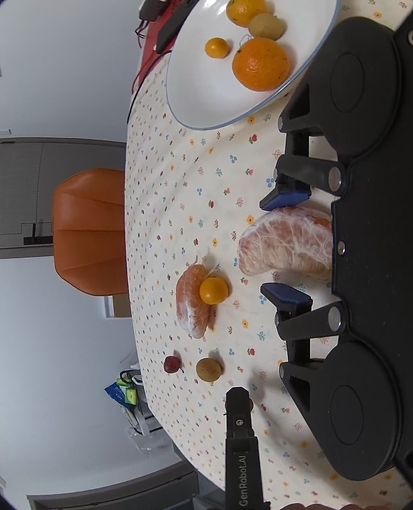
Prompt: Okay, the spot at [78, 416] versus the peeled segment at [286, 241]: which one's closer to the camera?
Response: That's the peeled segment at [286, 241].

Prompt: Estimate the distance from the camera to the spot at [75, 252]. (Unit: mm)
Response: It's roughly 826 millimeters from the lens.

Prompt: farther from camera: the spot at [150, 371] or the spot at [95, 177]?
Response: the spot at [95, 177]

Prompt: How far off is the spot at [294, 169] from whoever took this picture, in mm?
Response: Roughly 80 millimeters.

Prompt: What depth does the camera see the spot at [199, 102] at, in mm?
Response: 195 millimeters, roughly.

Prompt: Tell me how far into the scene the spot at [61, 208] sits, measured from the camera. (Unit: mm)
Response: 789 millimeters, roughly.

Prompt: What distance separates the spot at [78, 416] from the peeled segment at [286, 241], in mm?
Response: I get 2311 millimeters.

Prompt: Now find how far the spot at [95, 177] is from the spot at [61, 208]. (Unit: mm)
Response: Approximately 202 millimeters.

